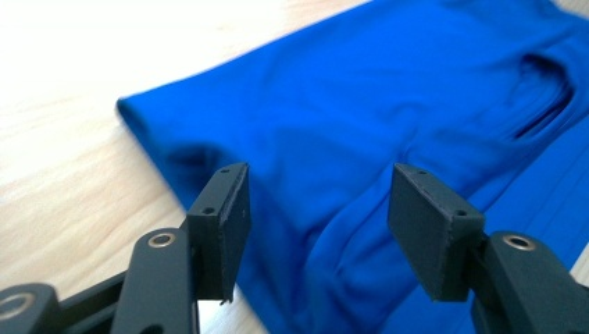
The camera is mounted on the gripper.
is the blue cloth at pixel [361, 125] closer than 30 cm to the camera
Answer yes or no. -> yes
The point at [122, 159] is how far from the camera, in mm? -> approx. 158 mm
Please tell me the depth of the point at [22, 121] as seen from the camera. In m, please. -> approx. 0.170 m
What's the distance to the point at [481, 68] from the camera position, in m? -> approx. 0.216 m
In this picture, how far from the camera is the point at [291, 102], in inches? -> approx. 7.3 in
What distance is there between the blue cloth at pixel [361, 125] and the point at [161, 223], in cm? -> approx. 11.8 cm
